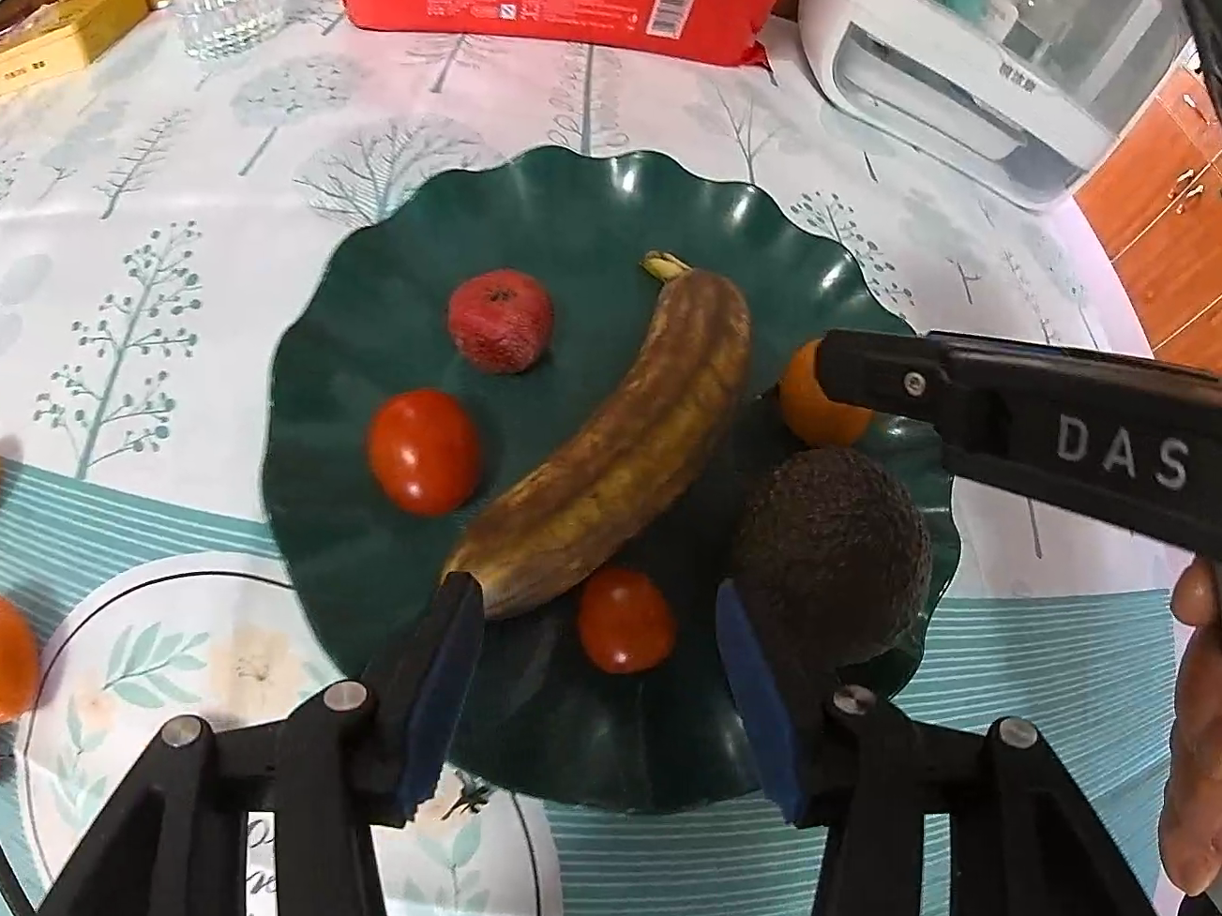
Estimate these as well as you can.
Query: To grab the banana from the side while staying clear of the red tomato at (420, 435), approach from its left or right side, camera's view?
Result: right
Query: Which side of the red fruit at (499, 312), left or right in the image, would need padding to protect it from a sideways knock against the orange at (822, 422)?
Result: right
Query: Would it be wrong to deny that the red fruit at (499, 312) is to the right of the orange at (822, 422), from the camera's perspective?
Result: no
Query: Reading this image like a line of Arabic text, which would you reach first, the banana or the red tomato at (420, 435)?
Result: the banana
